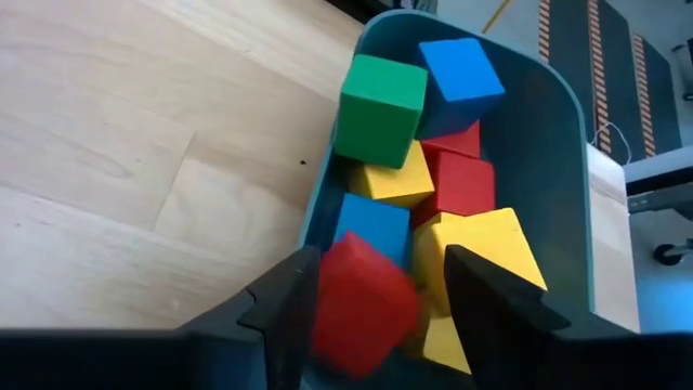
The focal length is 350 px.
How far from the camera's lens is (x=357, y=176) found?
15.6 cm

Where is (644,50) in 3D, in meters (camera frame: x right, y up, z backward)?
(2.358, 1.163, -2.769)

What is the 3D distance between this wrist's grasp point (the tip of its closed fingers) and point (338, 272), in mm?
22

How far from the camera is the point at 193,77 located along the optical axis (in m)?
0.157

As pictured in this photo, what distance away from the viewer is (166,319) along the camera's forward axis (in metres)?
0.128

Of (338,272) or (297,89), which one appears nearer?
(338,272)

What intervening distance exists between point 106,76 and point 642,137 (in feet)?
9.929

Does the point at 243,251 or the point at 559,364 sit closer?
the point at 559,364

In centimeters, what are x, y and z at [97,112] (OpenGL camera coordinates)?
(-9.9, 3.3, -13.6)

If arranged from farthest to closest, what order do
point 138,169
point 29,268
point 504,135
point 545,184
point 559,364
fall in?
point 504,135
point 545,184
point 138,169
point 29,268
point 559,364

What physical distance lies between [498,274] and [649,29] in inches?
159.18

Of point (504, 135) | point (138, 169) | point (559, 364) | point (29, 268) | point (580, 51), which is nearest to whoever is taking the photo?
point (559, 364)

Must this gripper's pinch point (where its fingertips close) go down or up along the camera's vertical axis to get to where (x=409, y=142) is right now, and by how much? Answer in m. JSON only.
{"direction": "up", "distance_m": 0.039}

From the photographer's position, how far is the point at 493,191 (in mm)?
160

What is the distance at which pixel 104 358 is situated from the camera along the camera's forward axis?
0.120ft

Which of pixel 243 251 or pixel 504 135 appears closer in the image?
pixel 243 251

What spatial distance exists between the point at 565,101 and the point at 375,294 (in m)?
0.122

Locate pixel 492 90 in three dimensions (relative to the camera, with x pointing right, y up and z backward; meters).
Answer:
(0.059, 0.044, -0.145)

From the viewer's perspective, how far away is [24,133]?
12.4 centimetres

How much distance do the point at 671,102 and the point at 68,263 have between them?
3.784m

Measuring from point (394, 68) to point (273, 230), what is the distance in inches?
3.33

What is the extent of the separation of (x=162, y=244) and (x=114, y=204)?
2.3 cm

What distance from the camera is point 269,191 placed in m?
0.159

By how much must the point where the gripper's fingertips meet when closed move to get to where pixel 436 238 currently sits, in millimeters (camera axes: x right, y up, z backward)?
(21, 3, -19)

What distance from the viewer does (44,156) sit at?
0.409ft

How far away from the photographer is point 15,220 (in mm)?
116

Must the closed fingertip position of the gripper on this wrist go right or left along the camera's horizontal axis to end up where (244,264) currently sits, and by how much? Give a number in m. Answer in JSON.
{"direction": "left", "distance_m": 0.054}
